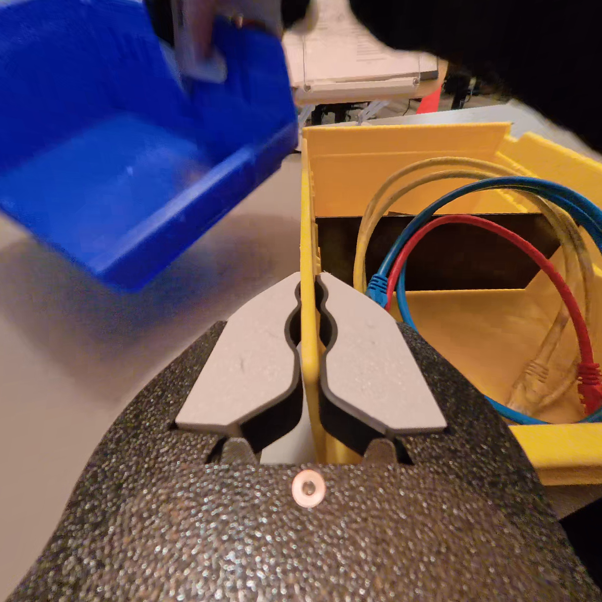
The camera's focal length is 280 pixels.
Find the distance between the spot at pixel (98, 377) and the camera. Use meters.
The camera is 0.205 m from the spot at pixel (98, 377).

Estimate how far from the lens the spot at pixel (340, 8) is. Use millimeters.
About 424 mm from the camera.

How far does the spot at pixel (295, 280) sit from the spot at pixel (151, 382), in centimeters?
Roughly 6.4 cm in a straight line.

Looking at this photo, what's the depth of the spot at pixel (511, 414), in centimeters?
Estimated at 13.9 cm.

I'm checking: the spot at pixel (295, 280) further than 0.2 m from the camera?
no

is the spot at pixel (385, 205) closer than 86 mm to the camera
no

